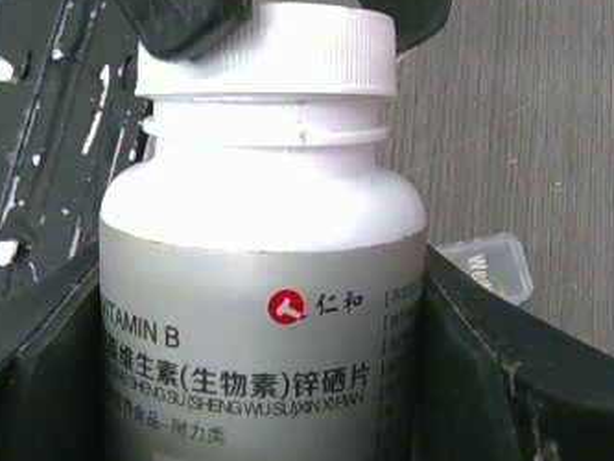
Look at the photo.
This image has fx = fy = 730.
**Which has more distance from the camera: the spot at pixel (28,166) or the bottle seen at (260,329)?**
The spot at pixel (28,166) is further away.

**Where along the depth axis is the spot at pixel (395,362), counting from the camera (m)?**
It's 0.104 meters away.

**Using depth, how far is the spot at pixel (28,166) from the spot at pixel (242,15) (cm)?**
29.9 centimeters

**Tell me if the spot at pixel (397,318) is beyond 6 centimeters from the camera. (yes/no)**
Yes.

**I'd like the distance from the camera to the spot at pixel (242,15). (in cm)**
Maybe 8.4 centimeters.

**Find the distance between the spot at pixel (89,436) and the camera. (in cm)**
I'd say 11.2 centimeters.

